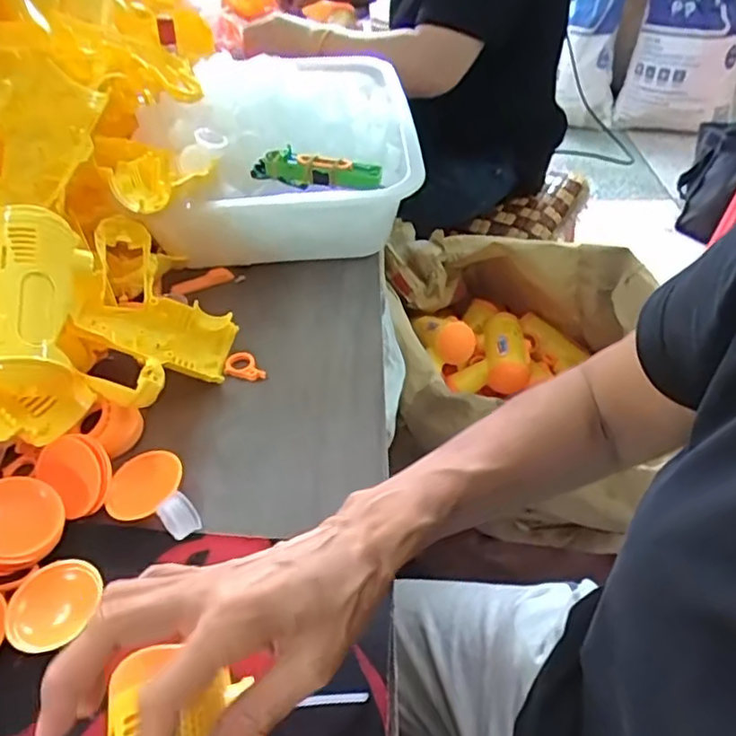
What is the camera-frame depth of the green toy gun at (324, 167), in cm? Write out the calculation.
Edges: (258, 160), (381, 185)
Real size across the line of sight ≈ 12.3 cm
Size in the image = √((381 - 258)² + (185 - 160)²) = 126 px
Focal length ≈ 620 px
Depth = focal length × real size / size in the image = 620 × 12.3 / 126 = 60.5 cm
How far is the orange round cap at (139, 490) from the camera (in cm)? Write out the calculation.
Edges: (110, 517), (174, 454)
Real size across the line of sight ≈ 6.3 cm
Size in the image = √((174 - 110)² + (517 - 454)²) = 90 px
Depth = focal length × real size / size in the image = 620 × 6.3 / 90 = 43.4 cm
